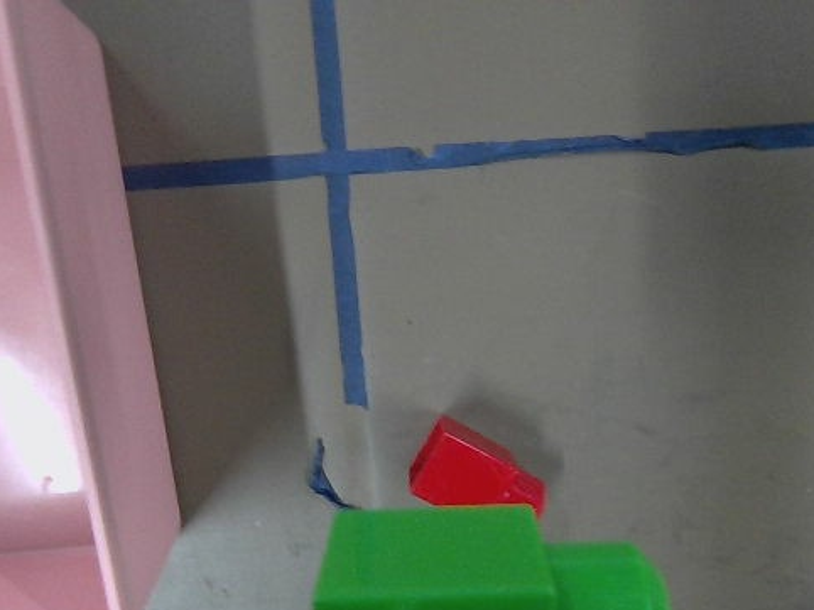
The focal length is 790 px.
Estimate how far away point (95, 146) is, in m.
0.295
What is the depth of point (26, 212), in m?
0.330
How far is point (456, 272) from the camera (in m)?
0.344
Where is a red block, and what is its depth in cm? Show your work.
Position in the image: (460, 468)
Opposite edges: (421, 451), (542, 511)
Span in pixels = sqrt((542 - 421)^2 + (511 - 451)^2) = 135 px
Physical span: about 5.9 cm
Depth = focal length * physical span / span in pixels = 790 * 5.9 / 135 = 34.5 cm
